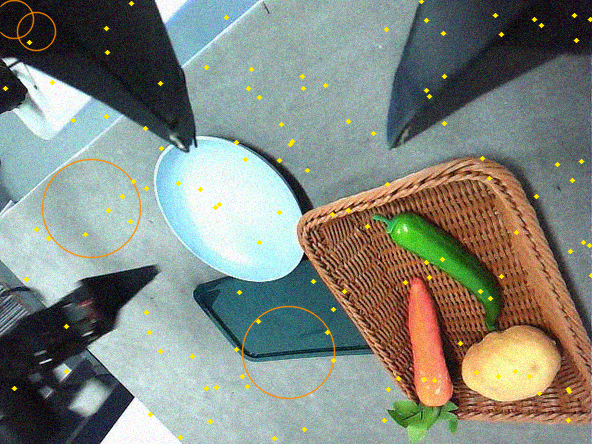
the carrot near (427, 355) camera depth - 433 millimeters
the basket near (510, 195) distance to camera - 293 millimeters
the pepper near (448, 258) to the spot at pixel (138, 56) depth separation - 276 millimeters
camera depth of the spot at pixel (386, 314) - 452 millimeters
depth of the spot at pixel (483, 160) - 291 millimeters
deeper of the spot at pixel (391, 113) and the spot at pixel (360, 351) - the spot at pixel (360, 351)
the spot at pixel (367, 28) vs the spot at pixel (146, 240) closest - the spot at pixel (367, 28)
